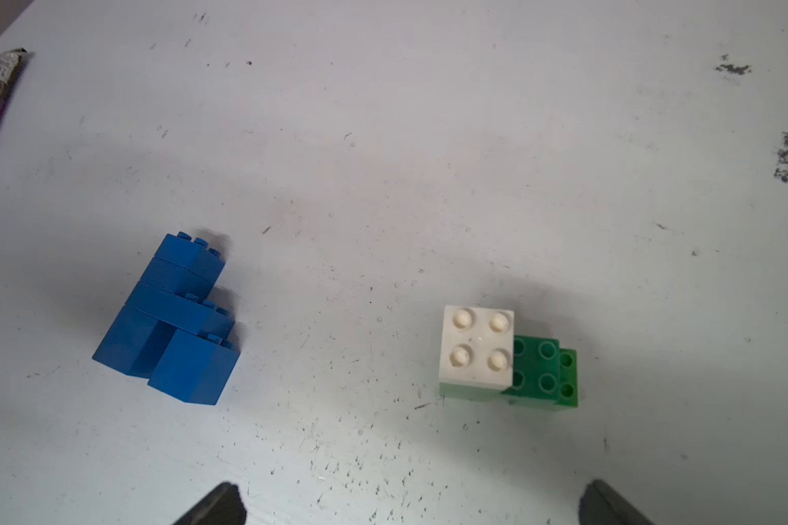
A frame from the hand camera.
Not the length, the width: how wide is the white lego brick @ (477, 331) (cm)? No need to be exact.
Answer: Around 3cm, I'd say.
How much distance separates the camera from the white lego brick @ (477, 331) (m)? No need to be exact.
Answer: The white lego brick @ (477, 331) sits about 0.16m away.
